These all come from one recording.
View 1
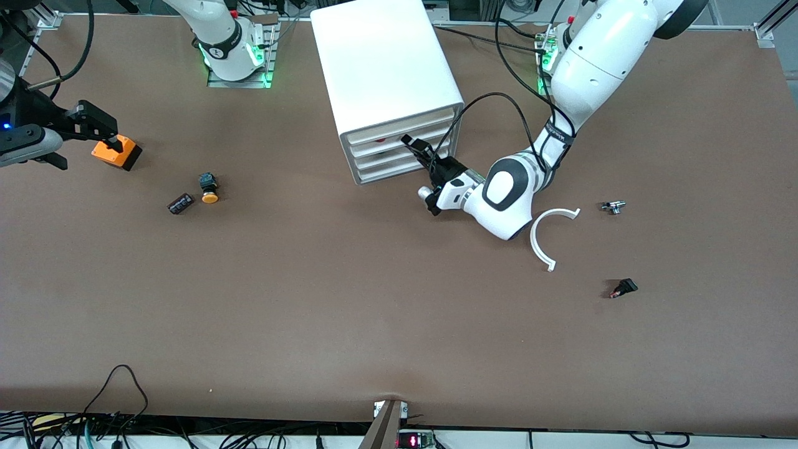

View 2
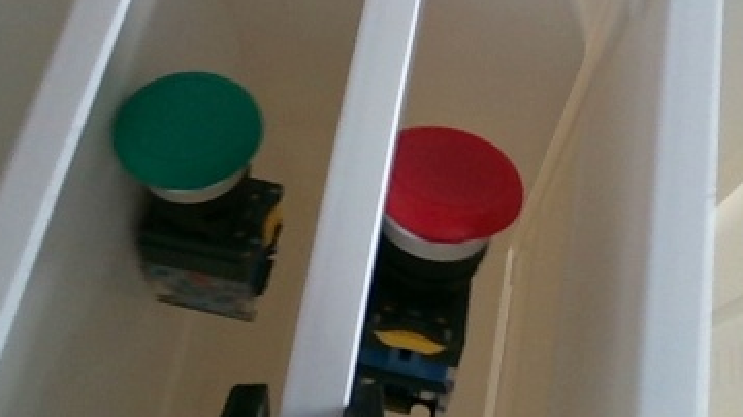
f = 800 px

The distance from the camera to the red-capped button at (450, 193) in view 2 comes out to 19.3 centimeters.
